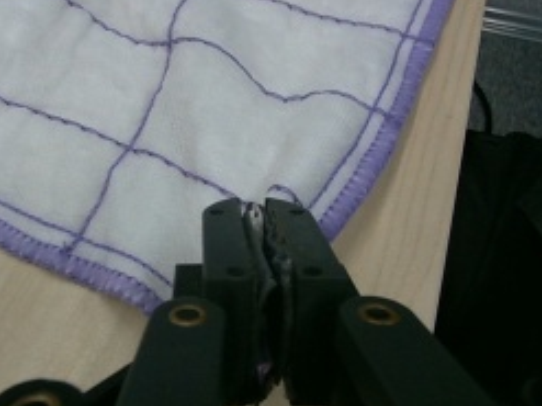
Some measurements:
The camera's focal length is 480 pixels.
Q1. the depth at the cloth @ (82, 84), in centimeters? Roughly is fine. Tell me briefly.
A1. Somewhere near 16 cm.

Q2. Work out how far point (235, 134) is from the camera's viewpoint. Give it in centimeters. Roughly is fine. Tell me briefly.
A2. Close to 15 cm.

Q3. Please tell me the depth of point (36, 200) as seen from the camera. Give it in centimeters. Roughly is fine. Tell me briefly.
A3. Maybe 13 cm.

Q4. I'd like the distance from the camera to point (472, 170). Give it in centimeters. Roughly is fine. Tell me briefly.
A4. It's 28 cm away.

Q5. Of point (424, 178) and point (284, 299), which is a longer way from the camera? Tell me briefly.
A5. The more distant is point (424, 178).

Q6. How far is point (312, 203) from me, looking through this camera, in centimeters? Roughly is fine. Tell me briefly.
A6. 14 cm, roughly.

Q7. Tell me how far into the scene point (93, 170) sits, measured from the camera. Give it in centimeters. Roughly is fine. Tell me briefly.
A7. It's about 14 cm away.

